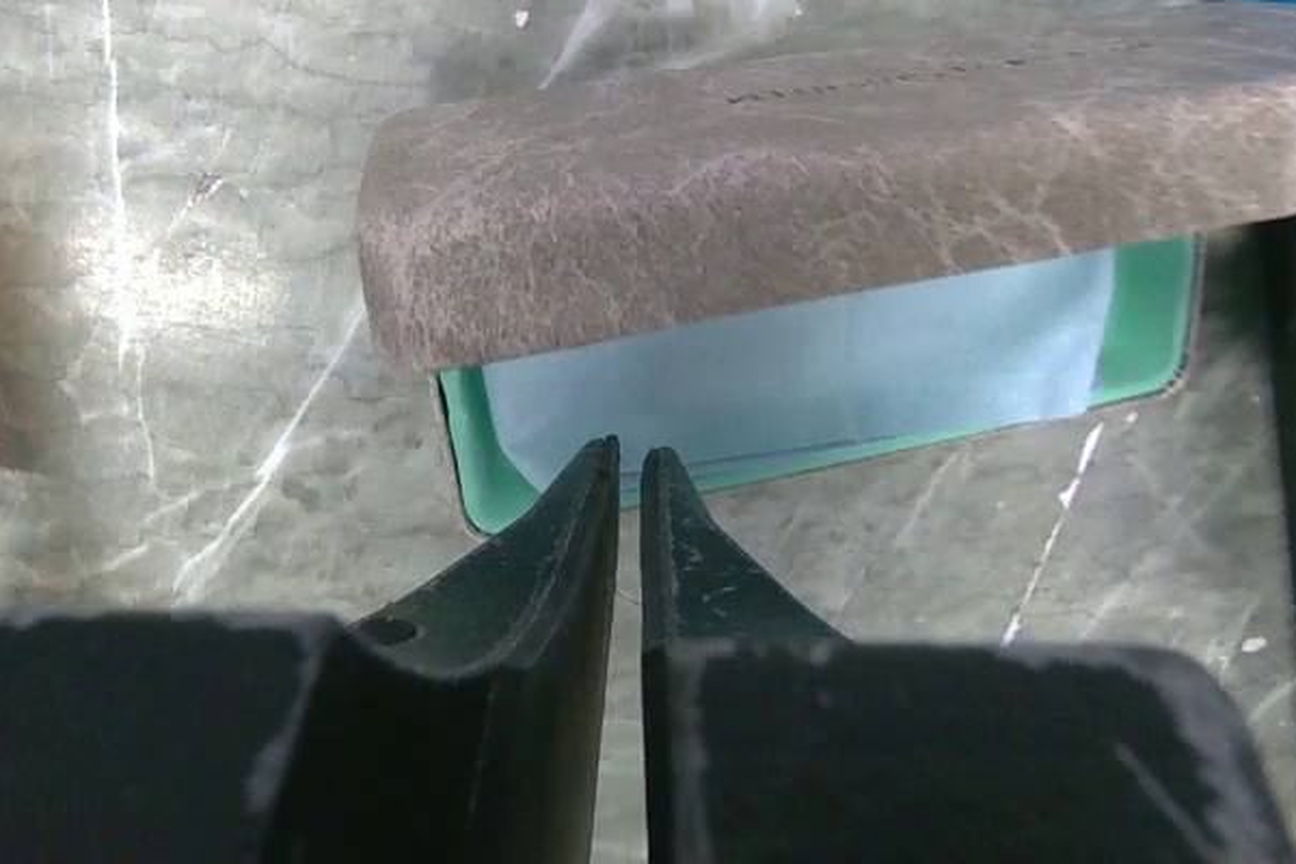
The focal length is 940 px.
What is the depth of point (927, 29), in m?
0.18
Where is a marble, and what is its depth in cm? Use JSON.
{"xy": [128, 16], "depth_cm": 15.1}
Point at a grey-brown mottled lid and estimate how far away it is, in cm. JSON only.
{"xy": [605, 210], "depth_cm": 9.5}
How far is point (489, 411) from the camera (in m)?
0.18
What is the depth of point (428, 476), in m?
0.19
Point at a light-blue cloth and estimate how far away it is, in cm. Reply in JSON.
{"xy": [955, 355], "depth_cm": 18.5}
